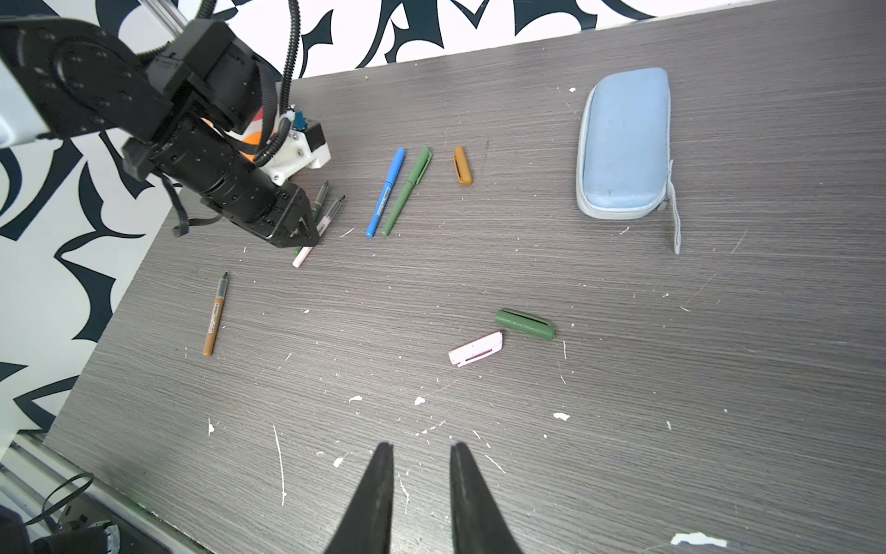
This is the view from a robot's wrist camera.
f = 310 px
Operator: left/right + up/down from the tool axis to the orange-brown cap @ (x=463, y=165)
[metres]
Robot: right by 0.057, up by 0.030
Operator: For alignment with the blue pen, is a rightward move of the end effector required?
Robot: no
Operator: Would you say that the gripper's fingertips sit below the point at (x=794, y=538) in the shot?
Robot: no
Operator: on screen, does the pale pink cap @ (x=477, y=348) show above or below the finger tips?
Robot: above
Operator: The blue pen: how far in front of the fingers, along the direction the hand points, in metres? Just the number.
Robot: 0.385
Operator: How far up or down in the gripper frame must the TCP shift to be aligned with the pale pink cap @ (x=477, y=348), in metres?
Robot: down by 0.115
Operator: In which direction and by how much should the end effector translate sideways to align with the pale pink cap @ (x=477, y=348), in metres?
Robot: right by 0.058
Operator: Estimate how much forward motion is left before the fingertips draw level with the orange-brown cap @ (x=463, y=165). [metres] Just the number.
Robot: 0.371
